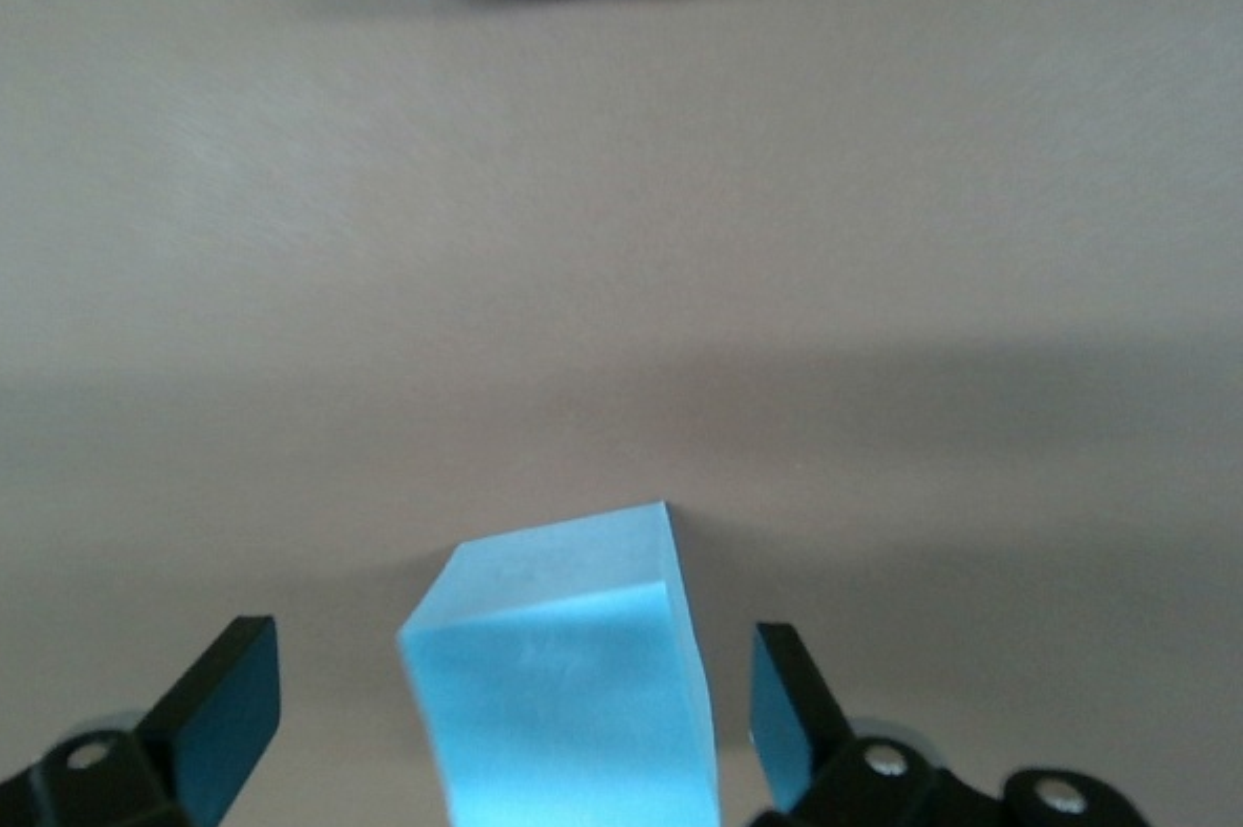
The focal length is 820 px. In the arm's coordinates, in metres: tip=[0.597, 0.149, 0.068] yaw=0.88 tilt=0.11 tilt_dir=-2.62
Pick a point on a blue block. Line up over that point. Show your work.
Blue block: at (565, 689)
Going straight down, the gripper lands at: (526, 631)
Offset right in the image: about 0.008 m
Offset up in the image: about -0.011 m
Image right, in the arm's axes = (cos(yaw), sin(yaw)) = (cos(0.88), sin(0.88)) = (0.637, 0.771)
Image up, in the arm's axes = (-sin(yaw), cos(yaw)) = (-0.771, 0.637)
Move = offset right * image right + offset up * image up = 0.008 * (0.637, 0.771) + (-0.011) * (-0.771, 0.637) = (0.014, -0.001) m
Target = tip + move = (0.597, 0.149) + (0.014, -0.001) = (0.611, 0.148) m
Length of the move = sqrt(0.014^2 + (-0.001)^2) = 0.014 m
Lined up to begin with (within 0.02 m)? 0.014 < 0.02, so yes
